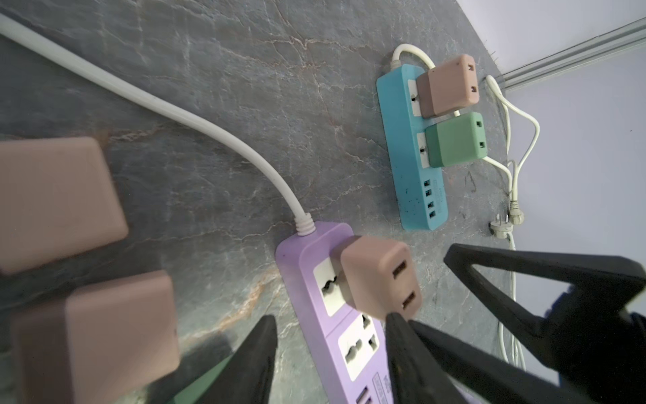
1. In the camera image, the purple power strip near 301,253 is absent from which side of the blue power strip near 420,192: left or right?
right
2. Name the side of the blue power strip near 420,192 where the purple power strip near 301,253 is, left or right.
left
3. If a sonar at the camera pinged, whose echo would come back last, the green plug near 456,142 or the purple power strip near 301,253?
the green plug
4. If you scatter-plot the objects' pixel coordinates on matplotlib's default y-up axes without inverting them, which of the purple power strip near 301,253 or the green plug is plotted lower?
the green plug
